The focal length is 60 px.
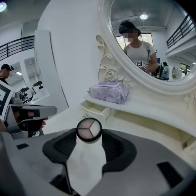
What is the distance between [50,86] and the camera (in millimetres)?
746

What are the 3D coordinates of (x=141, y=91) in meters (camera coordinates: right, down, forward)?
(0.201, -0.030, 0.242)

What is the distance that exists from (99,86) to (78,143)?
0.24 metres

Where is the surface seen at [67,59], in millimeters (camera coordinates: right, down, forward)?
(-306, -415, 494)

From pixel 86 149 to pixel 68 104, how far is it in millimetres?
1025

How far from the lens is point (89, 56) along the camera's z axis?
354mm

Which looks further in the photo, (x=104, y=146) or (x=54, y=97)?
(x=54, y=97)

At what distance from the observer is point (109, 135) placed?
7.4cm

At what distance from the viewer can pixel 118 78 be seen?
0.28m

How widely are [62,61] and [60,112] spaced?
2.952 feet

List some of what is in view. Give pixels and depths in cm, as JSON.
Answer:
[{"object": "drawer", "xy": [95, 109], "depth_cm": 32.6}, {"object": "compact", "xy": [89, 128], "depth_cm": 9.4}]

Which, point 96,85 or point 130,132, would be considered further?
point 96,85

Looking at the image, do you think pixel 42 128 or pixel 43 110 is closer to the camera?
pixel 43 110

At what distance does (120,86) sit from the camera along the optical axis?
0.719 feet

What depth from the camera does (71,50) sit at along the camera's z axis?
411 mm

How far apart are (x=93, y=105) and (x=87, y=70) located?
0.27 m

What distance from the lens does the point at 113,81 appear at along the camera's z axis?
0.29 m

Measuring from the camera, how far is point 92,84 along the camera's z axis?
45.1cm
